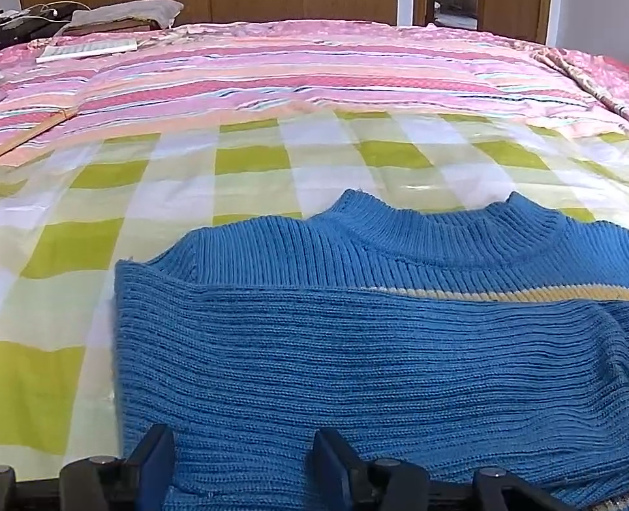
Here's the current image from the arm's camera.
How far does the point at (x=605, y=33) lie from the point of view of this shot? 220.8 cm
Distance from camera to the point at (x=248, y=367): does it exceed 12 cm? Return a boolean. true
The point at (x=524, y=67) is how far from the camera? 76.5 cm
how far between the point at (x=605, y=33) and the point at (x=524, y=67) 217.8 cm
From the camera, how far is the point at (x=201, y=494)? 13.6 cm
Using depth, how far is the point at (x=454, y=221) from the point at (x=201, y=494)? 21.8 cm
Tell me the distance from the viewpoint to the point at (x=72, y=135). 47.2 cm
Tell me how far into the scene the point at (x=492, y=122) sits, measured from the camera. 48.4 cm
